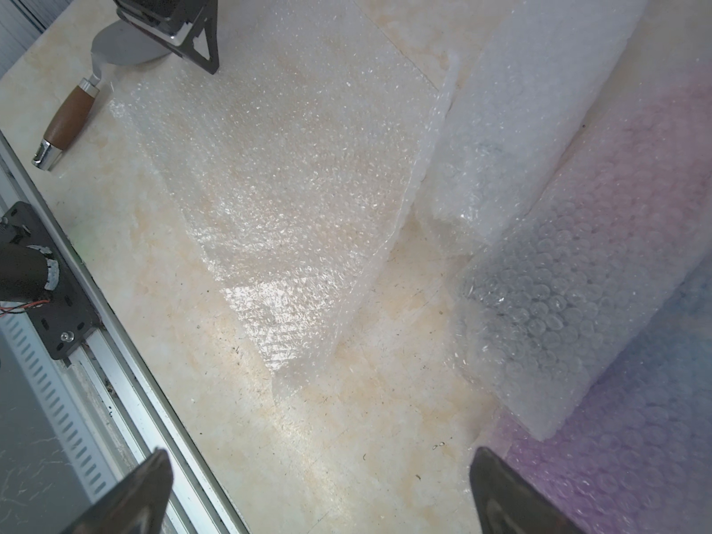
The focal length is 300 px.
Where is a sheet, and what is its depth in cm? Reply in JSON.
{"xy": [293, 162], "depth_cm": 33.5}
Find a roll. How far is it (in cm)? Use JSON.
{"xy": [501, 115], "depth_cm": 22.7}
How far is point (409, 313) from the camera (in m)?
0.296
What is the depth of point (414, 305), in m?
0.296
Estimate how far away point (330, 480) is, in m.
0.293
